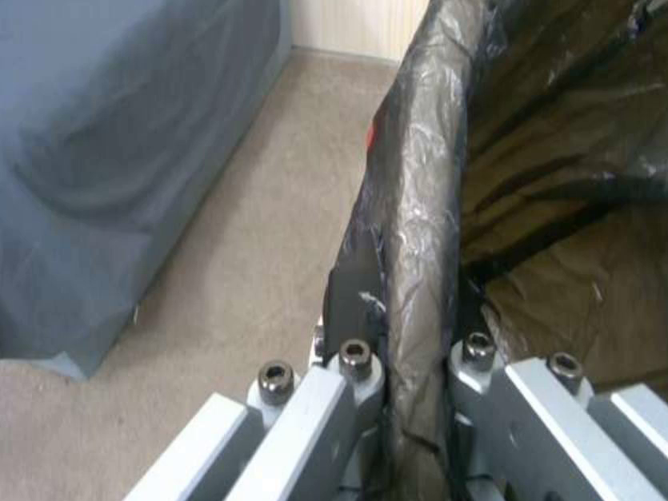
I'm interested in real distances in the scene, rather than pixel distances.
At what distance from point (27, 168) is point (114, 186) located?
0.328 ft

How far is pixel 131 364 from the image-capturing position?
582 millimetres

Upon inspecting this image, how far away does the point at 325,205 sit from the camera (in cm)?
73.2

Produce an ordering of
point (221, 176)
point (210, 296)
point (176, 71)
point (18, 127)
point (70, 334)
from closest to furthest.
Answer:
1. point (18, 127)
2. point (70, 334)
3. point (176, 71)
4. point (210, 296)
5. point (221, 176)

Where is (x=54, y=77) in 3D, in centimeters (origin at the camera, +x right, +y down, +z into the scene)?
(-30.0, -13.9, 42.4)

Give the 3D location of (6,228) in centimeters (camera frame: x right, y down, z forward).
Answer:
(-30.7, -1.6, 36.8)

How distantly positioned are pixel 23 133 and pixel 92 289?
13.4 cm

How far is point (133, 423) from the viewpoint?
1.752ft

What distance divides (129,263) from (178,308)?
0.156m

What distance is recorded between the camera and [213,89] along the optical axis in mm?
647

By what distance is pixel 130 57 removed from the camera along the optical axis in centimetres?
47.8

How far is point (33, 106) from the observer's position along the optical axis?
398mm

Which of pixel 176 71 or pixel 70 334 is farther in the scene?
pixel 176 71

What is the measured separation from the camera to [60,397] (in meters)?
0.559

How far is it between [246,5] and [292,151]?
0.223m

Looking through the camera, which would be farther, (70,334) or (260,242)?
(260,242)

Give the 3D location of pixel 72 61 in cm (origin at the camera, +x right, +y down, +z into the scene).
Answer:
(-29.2, -15.9, 44.2)

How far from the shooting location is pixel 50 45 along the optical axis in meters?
0.464

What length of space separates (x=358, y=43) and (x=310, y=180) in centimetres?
37.8

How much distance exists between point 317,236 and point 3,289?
43.0cm

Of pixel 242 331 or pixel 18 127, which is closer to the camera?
pixel 18 127

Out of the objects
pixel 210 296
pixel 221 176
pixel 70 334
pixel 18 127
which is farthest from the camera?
pixel 221 176

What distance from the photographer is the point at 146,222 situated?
0.530 metres
